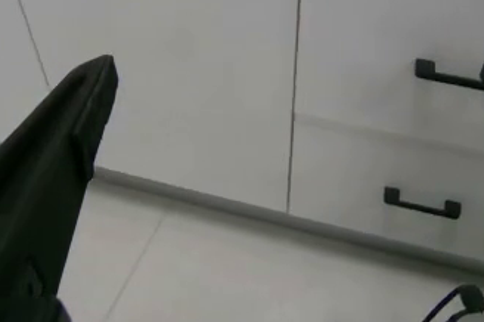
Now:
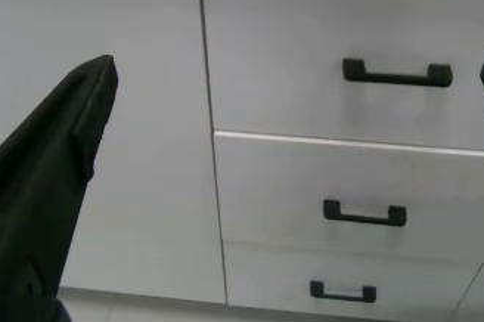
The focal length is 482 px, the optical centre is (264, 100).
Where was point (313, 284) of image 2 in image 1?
[388, 190]
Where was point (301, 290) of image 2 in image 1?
[374, 195]
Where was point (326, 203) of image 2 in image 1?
[419, 62]
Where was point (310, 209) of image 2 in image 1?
[398, 73]
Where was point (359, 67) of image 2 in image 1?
out of view
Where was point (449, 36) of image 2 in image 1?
out of view
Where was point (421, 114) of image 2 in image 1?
out of view
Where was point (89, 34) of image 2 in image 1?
out of view
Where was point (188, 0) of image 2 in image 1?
out of view
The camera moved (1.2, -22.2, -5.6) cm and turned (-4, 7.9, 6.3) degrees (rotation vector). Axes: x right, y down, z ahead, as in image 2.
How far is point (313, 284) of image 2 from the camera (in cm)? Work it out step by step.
In image 1: (388, 190)
Lens distortion: small
Without the rotation = (388, 190) rotated by (4, -7.9, -6.3) degrees = (325, 144)
Disparity in y = 144 − 284 = -140 px
Pixels from centre = 144 − 100 = 44 px
Depth = (focal length × move down − pixels from centre × move ahead) ÷ disparity = (482 × (-22.2) − 44 × (-5.6)) ÷ (-140) = (-10700.4 − (-246.4)) ÷ (-140) = -10454 ÷ (-140) = 74.7 cm
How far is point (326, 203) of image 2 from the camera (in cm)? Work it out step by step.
In image 1: (419, 62)
Lens distortion: small
Without the rotation = (419, 62) rotated by (4, -7.9, -6.3) degrees = (343, 17)
Disparity in y = 17 − 203 = -186 px
Pixels from centre = 17 − 100 = -83 px
Depth = (focal length × move down − pixels from centre × move ahead) ÷ disparity = (482 × (-22.2) − (-83) × (-5.6)) ÷ (-186) = (-10700.4 − 464.8) ÷ (-186) = -11165.2 ÷ (-186) = 60.0 cm
